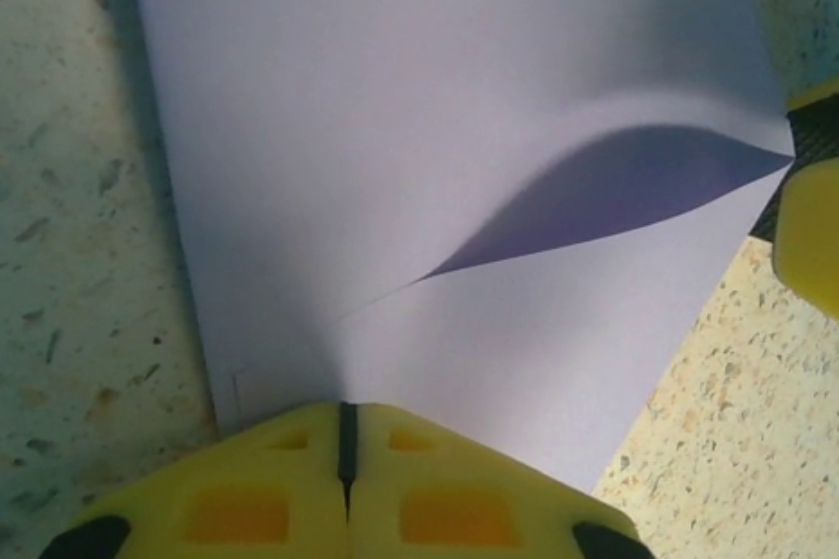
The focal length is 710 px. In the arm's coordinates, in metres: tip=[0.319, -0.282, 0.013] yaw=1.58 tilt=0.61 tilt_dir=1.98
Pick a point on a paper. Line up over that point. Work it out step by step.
Paper: pixel (473, 105)
Going straight down, the gripper lands at: (338, 433)
Gap right in the picture ≈ 0.020 m
Gap up in the picture ≈ 0.044 m
Picture right, in the arm's axes = (cos(yaw), sin(yaw)) = (cos(1.58), sin(1.58)) = (-0.009, 1.000)
Picture up, in the arm's axes = (-sin(yaw), cos(yaw)) = (-1.000, -0.009)
Move = gap right × picture right + gap up × picture up = 0.020 × (-0.009, 1.000) + 0.044 × (-1.000, -0.009) = (-0.044, 0.020) m
Goal = tip + move = (0.319, -0.282) + (-0.044, 0.020) = (0.275, -0.262) m
Distance to move = √((-0.044)² + 0.020²) = 0.048 m
Lined up already (within 0.02 m)? 0.048 ≥ 0.02, so no
